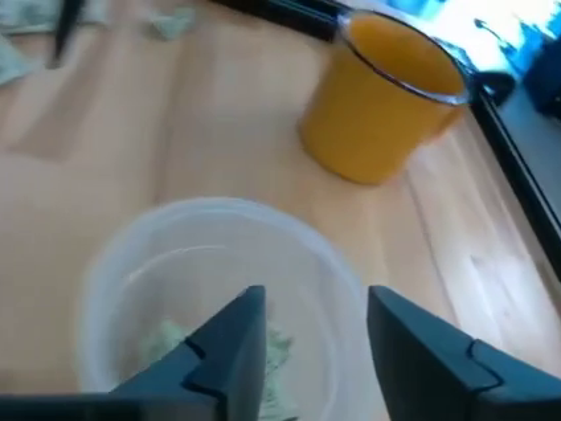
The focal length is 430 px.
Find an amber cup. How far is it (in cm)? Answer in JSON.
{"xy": [384, 95], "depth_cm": 29.0}
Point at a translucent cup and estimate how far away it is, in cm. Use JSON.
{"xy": [183, 281], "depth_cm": 19.0}
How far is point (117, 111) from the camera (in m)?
0.30
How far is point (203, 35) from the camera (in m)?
0.41
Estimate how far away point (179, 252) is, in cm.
17.8
